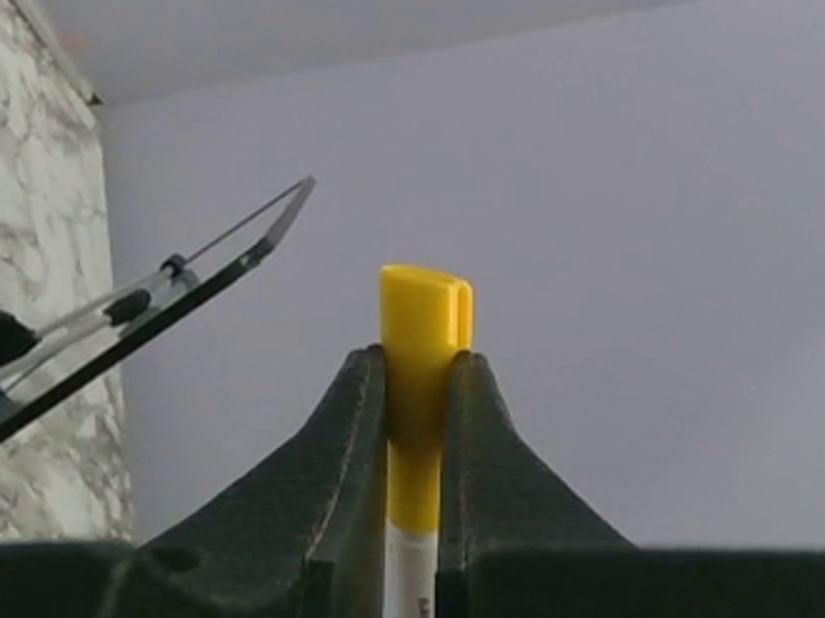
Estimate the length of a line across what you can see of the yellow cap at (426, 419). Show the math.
Physical size ≈ 3.7 cm
Edges: (426, 268), (426, 531)
Apparent size = 531 − 268 = 263 px
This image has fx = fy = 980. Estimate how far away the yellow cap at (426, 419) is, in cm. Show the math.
Distance from the camera = focal length × physical size ÷ apparent size = 980 × 3.7 ÷ 263 = 13.8 cm
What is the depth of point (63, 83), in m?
0.838
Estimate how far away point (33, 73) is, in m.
0.768
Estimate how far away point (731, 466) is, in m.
0.842
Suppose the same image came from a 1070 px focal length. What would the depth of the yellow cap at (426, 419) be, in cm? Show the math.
Distance from the camera = focal length × physical size ÷ apparent size = 1070 × 3.7 ÷ 263 = 15.1 cm
